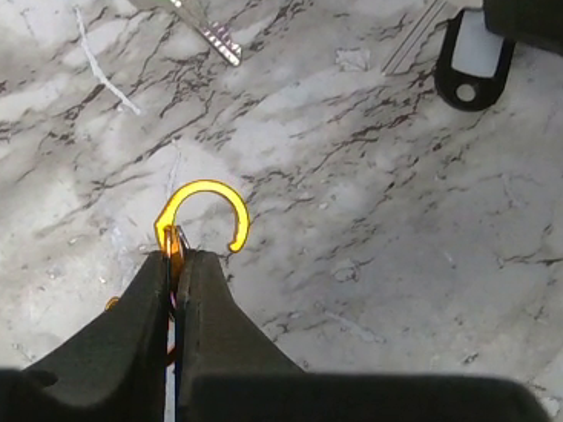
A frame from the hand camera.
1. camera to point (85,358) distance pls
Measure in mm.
79
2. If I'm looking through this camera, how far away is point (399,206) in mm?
196
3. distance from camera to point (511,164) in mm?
200
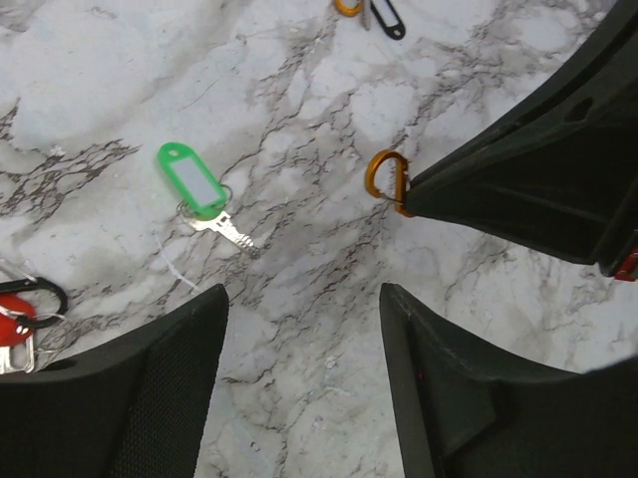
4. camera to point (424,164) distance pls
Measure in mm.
293
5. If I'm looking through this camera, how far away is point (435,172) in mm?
174
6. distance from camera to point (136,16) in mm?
228
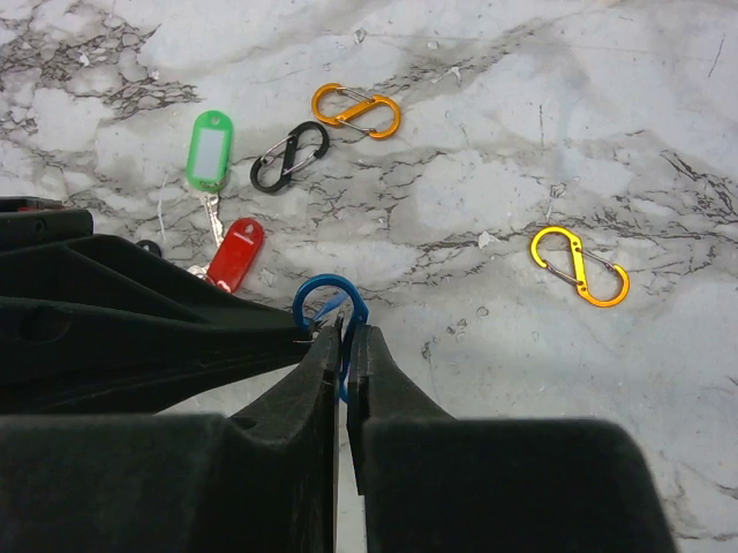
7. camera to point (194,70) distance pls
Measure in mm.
274
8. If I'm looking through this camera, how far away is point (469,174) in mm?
238
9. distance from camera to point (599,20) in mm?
225
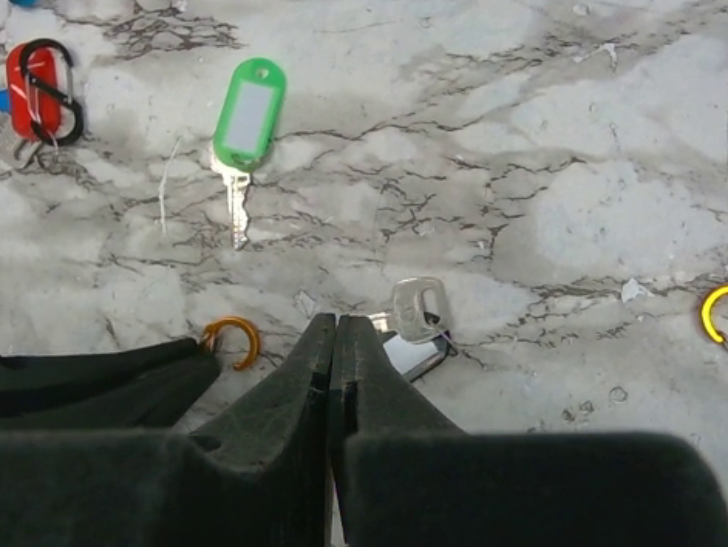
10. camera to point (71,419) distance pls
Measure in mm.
176
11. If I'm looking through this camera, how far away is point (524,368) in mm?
224
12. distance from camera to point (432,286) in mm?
234
